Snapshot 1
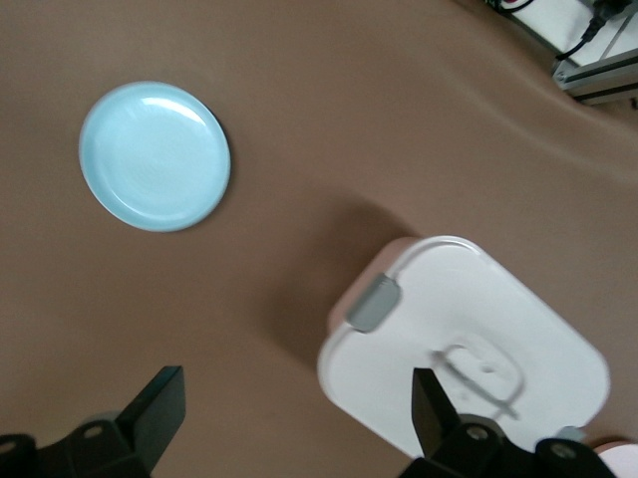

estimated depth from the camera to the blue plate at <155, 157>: 503 mm
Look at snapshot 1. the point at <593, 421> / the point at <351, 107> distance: 667 mm
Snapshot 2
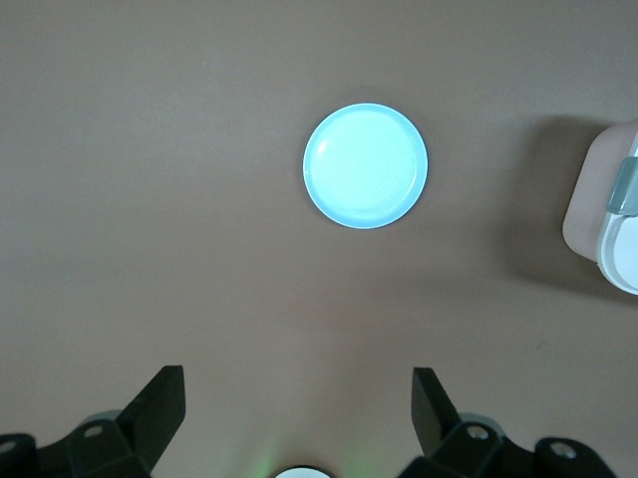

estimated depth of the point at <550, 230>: 597 mm
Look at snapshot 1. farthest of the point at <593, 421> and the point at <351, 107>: the point at <593, 421>
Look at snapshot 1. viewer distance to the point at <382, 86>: 520 mm
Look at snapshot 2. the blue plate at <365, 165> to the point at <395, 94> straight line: 113 mm
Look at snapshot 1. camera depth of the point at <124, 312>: 546 mm
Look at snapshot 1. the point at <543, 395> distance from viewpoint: 456 mm
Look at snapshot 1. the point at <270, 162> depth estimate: 525 mm
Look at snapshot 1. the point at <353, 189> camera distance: 543 mm
